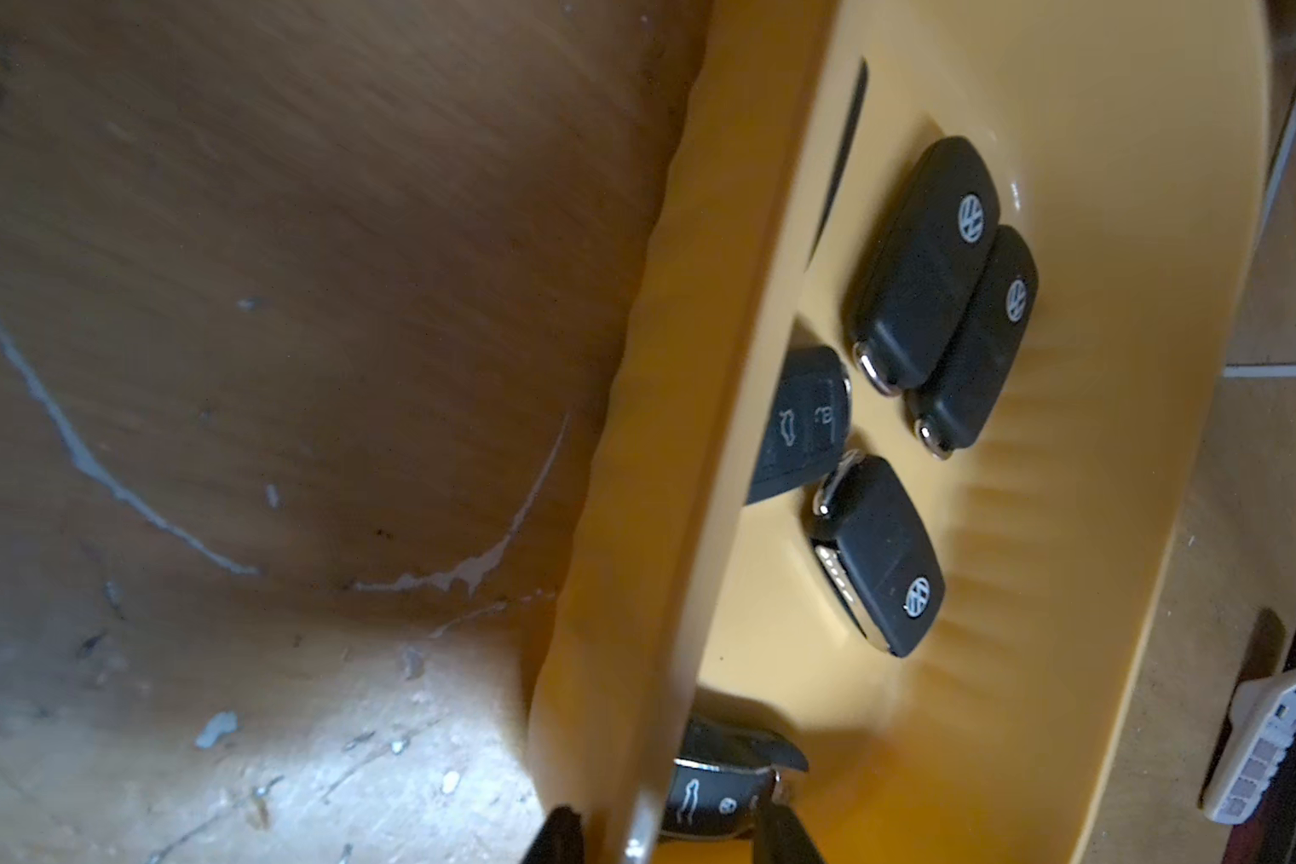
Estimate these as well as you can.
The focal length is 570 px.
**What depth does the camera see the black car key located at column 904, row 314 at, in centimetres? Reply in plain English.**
The black car key located at column 904, row 314 has a depth from the camera of 16.0 cm.

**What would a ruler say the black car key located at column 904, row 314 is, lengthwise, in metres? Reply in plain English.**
The true length of the black car key located at column 904, row 314, not its pixel size, is 0.068 m.

